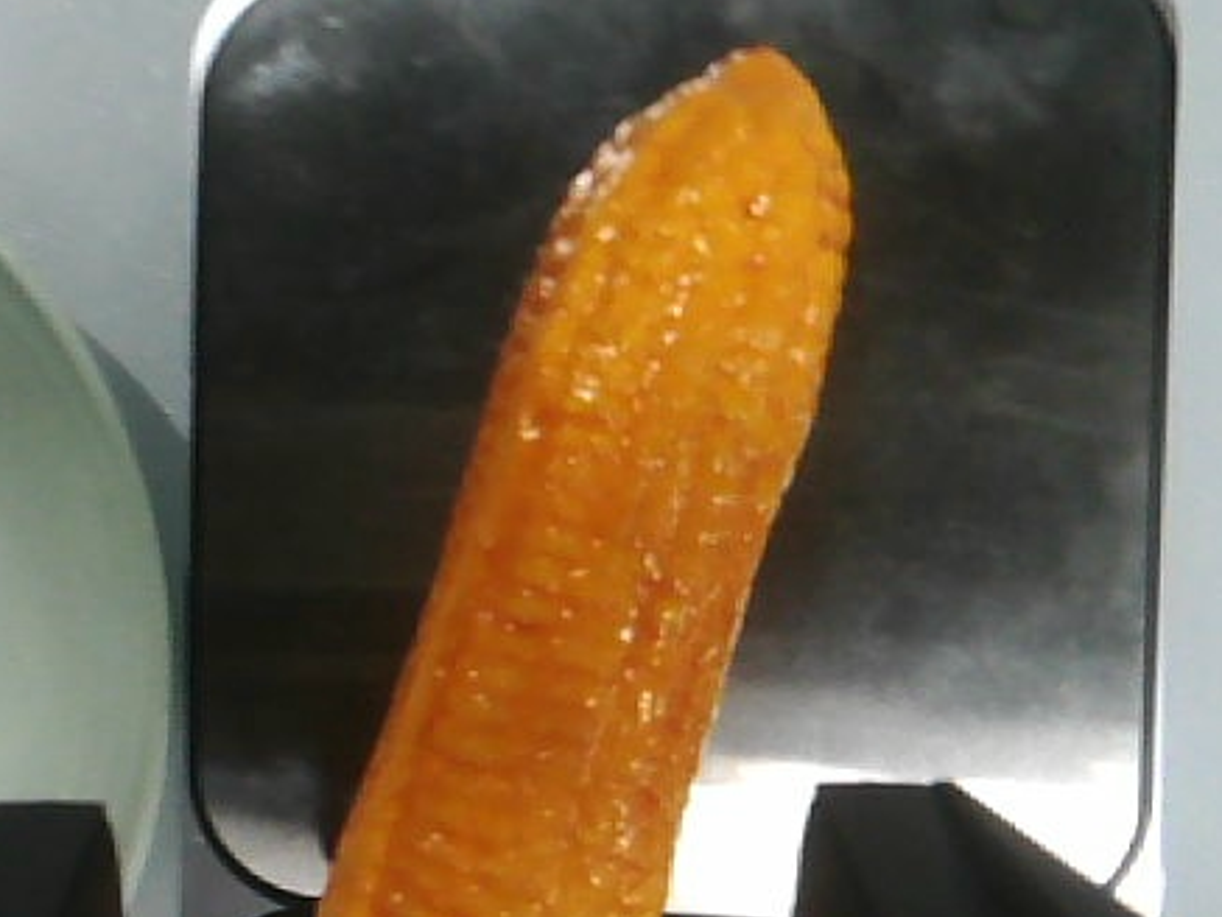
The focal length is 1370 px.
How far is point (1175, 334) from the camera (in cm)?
22.0
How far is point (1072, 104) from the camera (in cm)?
18.7
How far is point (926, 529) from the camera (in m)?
0.191
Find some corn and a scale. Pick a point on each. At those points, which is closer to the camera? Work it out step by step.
Corn: pixel (499, 882), depth ≈ 16.0 cm
Scale: pixel (406, 99), depth ≈ 19.8 cm
Depths: 16.0 < 19.8
Closer: corn
